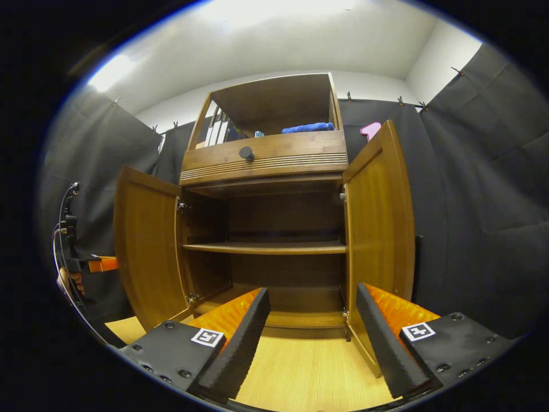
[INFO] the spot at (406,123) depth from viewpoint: 88.7cm.
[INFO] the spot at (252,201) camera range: 92.8cm.
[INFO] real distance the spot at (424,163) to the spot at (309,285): 104.9cm.
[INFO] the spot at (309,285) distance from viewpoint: 79.3cm.
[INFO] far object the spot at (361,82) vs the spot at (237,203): The spot at (361,82).
